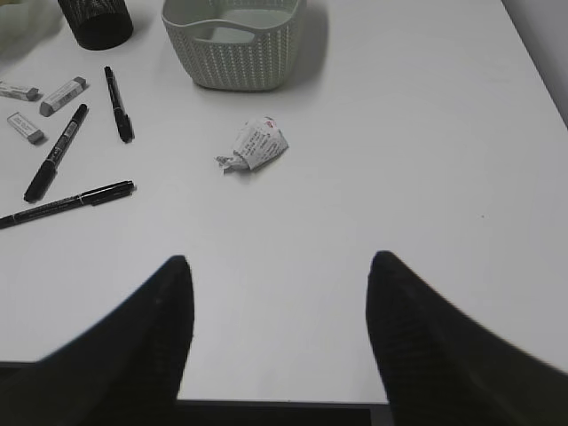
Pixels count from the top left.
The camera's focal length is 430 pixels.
Is the separation between the basket at pixel (x=233, y=44) and the tool tip below 60 cm? Answer in JSON.

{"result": true}

In the left-right direction, how far is the black pen at pixel (x=122, y=122) from the fingers? [centimetres] A rough figure will do. Answer in JSON. Positive means right.

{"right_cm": -17}

Along the gripper's forward direction, how far do the fingertips have left to the black pen at pixel (x=122, y=122)? [centimetres] A rough figure will do. Answer in JSON.

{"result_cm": 38}

